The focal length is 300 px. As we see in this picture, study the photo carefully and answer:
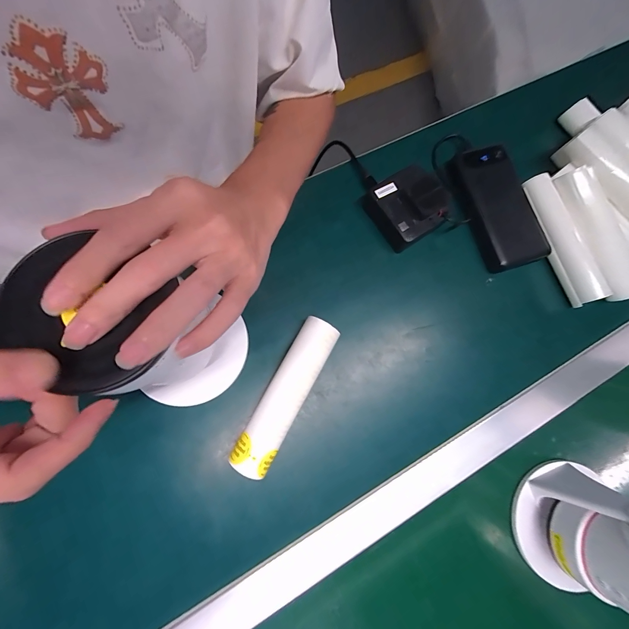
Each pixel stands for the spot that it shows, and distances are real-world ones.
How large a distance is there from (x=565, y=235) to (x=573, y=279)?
0.051 meters

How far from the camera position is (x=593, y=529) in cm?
24.7

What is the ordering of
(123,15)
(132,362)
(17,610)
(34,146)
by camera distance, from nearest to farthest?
(132,362)
(123,15)
(34,146)
(17,610)

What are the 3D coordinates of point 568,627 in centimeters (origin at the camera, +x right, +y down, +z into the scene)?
(44.3, 54.6, 52.1)

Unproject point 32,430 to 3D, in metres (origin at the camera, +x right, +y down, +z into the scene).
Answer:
(-0.143, 0.059, 0.152)

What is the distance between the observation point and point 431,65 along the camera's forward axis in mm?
1214

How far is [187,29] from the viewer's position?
0.629ft

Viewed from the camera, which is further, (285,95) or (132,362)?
(285,95)

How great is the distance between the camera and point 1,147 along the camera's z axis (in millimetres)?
184

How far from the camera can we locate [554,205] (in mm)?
346

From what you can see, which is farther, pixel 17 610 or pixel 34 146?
pixel 17 610

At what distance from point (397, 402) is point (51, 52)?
361 millimetres

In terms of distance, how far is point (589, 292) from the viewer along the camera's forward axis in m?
0.311

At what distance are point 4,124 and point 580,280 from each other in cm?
50.2

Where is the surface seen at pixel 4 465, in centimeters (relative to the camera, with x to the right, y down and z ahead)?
(-13.3, 6.5, 12.8)

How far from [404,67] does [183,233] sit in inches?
66.13

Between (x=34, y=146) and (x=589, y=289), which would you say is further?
(x=589, y=289)

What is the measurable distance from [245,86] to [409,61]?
149.0 cm

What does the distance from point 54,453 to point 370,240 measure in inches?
13.03

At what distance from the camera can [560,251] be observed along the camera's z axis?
1.119ft

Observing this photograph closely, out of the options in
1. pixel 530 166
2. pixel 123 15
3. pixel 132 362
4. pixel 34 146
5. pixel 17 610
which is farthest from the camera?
pixel 530 166

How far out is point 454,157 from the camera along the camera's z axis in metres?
0.361

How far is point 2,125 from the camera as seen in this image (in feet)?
0.577
